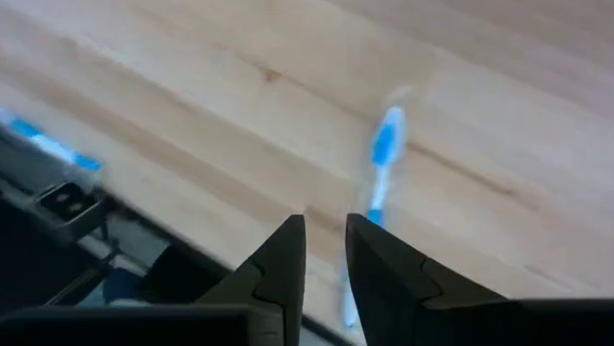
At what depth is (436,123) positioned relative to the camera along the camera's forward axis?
0.179 meters

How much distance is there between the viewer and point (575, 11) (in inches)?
5.39

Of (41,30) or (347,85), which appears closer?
(347,85)

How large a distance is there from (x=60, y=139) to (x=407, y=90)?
0.324 meters

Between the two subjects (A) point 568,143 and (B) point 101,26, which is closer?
(A) point 568,143

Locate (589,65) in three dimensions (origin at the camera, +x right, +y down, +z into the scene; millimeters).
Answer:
(114, -43, 143)

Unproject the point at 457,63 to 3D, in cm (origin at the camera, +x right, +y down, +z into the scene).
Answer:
(6.9, -5.0, 16.2)

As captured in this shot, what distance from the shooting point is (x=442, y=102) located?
17.3 centimetres

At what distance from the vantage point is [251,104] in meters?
0.219

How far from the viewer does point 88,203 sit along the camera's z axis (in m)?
0.315

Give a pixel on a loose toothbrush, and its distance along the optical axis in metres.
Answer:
(384, 153), 0.181 metres

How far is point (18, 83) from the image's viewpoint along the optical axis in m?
0.315

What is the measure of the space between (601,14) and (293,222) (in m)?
0.141

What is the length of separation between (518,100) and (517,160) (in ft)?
0.097

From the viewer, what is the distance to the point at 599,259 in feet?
0.578

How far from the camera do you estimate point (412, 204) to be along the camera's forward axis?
0.674ft

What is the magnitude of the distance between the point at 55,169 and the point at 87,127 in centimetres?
7.7

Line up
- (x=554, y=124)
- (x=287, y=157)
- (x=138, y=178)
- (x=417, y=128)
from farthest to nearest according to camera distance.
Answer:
(x=138, y=178), (x=287, y=157), (x=417, y=128), (x=554, y=124)
